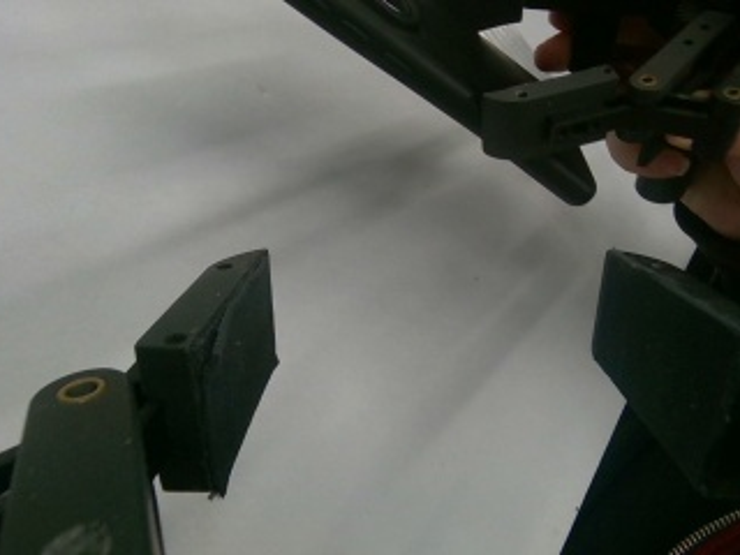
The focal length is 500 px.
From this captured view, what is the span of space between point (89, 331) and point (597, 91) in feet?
0.561

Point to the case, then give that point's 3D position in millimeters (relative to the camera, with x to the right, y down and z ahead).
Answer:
(438, 54), at (21, -67, 149)

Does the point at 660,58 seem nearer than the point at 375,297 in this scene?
Yes

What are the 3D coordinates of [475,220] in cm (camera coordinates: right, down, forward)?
(5.9, -3.2, 27.8)

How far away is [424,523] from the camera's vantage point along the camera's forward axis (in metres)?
0.192

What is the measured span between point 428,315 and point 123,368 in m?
0.129

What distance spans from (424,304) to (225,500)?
11.9 centimetres

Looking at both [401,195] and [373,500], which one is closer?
[373,500]

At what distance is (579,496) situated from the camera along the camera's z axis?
24.0cm

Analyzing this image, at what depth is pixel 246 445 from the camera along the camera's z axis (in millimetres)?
170

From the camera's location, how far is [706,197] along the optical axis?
0.767 feet

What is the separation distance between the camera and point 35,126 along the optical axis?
174 mm

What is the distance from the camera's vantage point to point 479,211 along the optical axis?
11.17 inches

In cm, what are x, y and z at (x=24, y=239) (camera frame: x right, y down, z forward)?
(-10.8, -1.2, 15.9)

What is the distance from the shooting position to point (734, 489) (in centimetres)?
7.3

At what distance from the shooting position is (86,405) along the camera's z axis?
63 millimetres

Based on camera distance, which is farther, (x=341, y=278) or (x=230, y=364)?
(x=341, y=278)

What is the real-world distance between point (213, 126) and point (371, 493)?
0.525 ft
